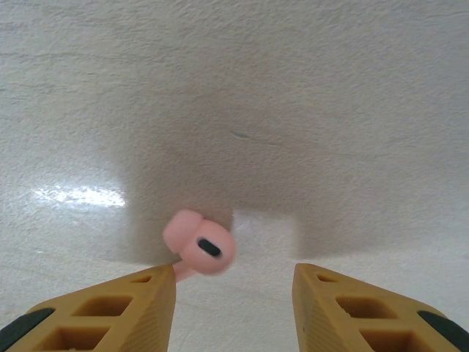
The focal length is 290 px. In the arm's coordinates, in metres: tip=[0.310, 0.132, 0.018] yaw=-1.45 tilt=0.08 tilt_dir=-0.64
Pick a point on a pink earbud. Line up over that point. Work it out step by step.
Pink earbud: pixel (199, 249)
Going straight down, the gripper lands at: (233, 262)
Offset right in the picture ≈ -0.010 m
Offset up in the picture ≈ 0.016 m
Picture right, in the arm's axes = (cos(yaw), sin(yaw)) = (cos(-1.45), sin(-1.45)) = (0.121, -0.993)
Picture up, in the arm's axes = (-sin(yaw), cos(yaw)) = (0.993, 0.121)
Move = offset right × picture right + offset up × picture up = -0.010 × (0.121, -0.993) + 0.016 × (0.993, 0.121) = (0.015, 0.012) m
Goal = tip + move = (0.310, 0.132) + (0.015, 0.012) = (0.325, 0.144) m
Distance to move = √(0.015² + 0.012²) = 0.019 m
Lined up before moving (within 0.02 m)? 0.019 < 0.02, so yes
